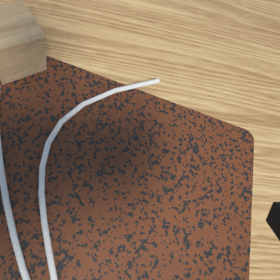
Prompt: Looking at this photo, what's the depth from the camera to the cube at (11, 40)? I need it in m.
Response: Roughly 0.184 m.

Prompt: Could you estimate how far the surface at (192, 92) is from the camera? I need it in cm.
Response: That's 27.3 cm.

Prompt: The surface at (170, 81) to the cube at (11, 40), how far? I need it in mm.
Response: My estimate is 152 mm.

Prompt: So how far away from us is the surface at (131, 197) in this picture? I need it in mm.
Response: 210 mm, roughly.

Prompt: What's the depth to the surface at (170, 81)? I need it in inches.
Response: Close to 10.6 in.

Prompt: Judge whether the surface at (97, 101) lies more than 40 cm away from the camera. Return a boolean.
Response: False

